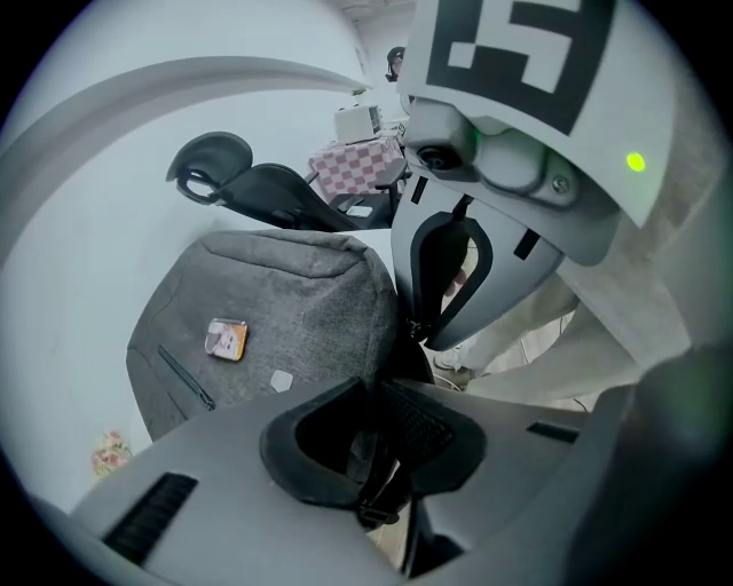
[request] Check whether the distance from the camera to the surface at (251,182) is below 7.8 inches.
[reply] nope
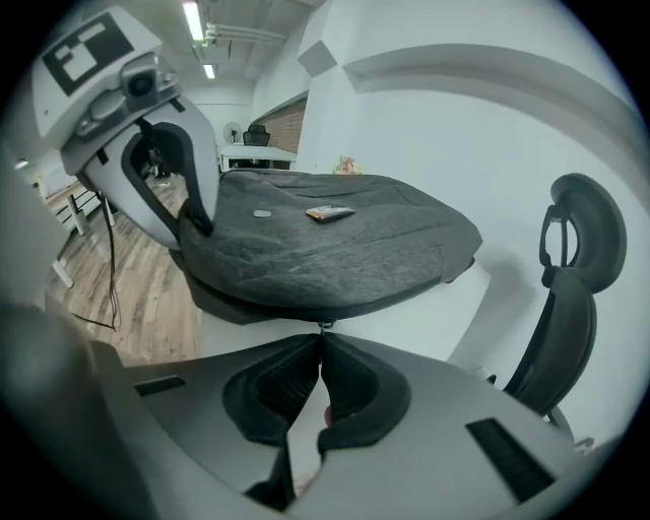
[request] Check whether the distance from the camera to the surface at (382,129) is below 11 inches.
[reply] nope
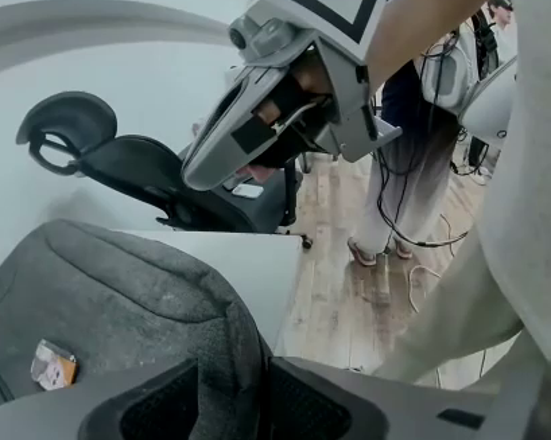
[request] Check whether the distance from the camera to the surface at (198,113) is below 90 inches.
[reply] yep
